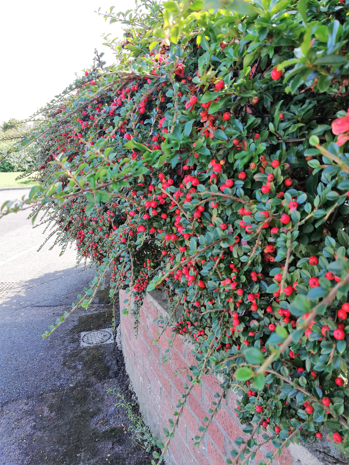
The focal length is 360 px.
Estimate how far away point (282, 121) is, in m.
0.686
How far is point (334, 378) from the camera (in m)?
0.696
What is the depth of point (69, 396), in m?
2.120
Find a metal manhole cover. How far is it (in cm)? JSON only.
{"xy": [96, 337], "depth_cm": 272.5}
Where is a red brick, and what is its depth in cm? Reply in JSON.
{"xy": [224, 419], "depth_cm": 102.8}
